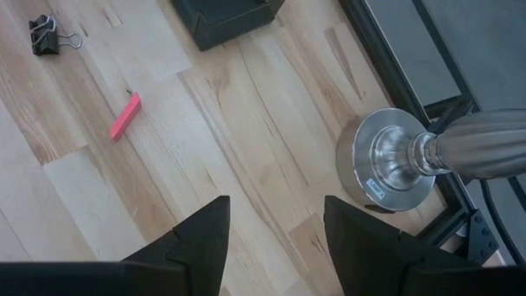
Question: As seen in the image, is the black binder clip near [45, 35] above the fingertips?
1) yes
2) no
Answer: 1) yes

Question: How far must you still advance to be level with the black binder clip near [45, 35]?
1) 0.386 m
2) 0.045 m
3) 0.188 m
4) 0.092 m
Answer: 3) 0.188 m

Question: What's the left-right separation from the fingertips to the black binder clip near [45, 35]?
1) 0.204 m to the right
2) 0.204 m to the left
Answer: 2) 0.204 m to the left

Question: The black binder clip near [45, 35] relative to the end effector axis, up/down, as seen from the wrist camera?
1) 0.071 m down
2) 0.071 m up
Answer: 2) 0.071 m up

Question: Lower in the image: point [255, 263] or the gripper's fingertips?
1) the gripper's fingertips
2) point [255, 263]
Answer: 2) point [255, 263]

